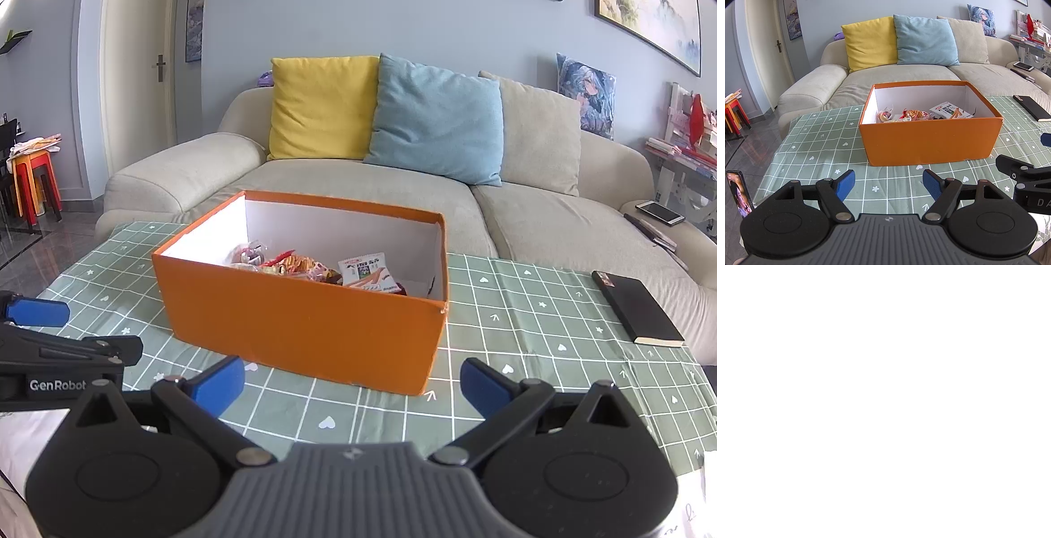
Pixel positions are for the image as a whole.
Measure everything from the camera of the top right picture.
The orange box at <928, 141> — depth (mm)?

281 mm

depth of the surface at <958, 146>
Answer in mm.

287 mm

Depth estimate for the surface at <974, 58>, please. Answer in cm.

93.4 cm

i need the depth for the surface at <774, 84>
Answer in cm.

179.9 cm

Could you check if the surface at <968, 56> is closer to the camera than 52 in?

Yep

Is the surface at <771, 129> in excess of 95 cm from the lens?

Yep

